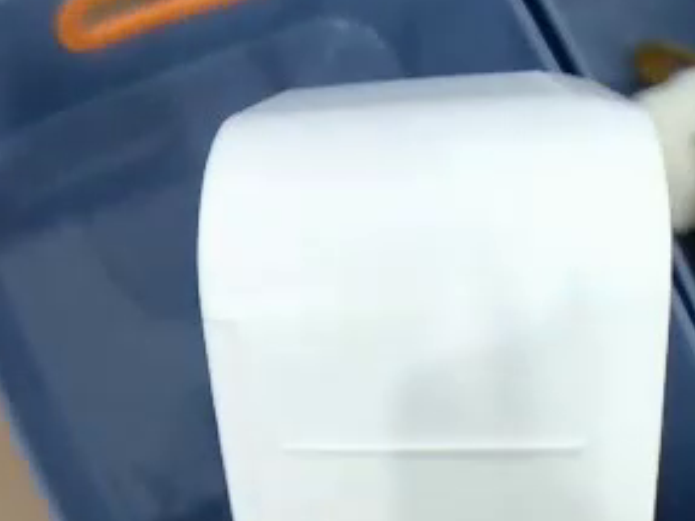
Q1. Can you tell how far the digital clock at (437, 454) is from the camera (millimeters)? No need to be exact. Leave out the unit.
A1. 85

Q2. What depth does the camera see the spot at pixel (291, 165) at (millimeters)? No need to be exact. Leave out the unit.
A2. 82

Q3. Distance of the spot at pixel (262, 403) from the lens (millimeters)? No need to be exact. Leave out the unit.
A3. 86

Q4. Measure the straight-line distance from the digital clock at (437, 454) to the spot at pixel (93, 23). [millimeters] No need to be exact. Leave out the unit.
A4. 241

Q5. Need to know the nearer one: the spot at pixel (93, 23) or the spot at pixel (466, 132).
A5. spot at pixel (466, 132)

Q6. When you look at this picture and think about how far things are from the camera, which would you say is nearer, the spot at pixel (8, 335) or the spot at pixel (517, 500)?
A6. spot at pixel (517, 500)

Q7. Kindly provide the distance between the spot at pixel (466, 132) and the spot at pixel (8, 335). [millimeters] No need to be exact. Leave out the unit.
A7. 251

Q8. depth of the spot at pixel (146, 442)
[millimeters] No need to be exact. Leave out the unit.
A8. 303

